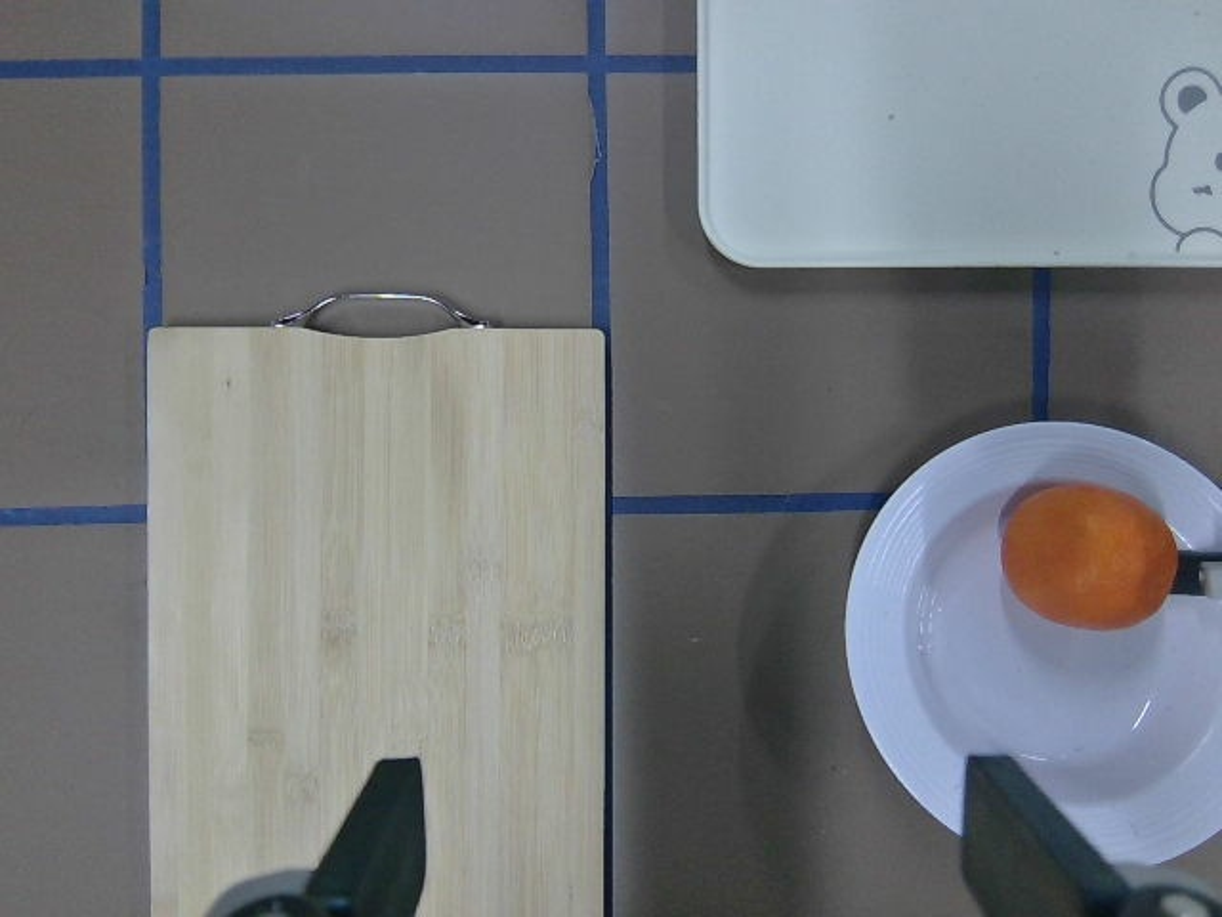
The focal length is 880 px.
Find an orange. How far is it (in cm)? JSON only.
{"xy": [1089, 553], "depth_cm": 43.4}
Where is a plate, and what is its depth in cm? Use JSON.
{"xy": [1110, 717], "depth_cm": 48.7}
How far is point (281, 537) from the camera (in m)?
0.47
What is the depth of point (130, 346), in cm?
47.4
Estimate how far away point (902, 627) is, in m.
0.46
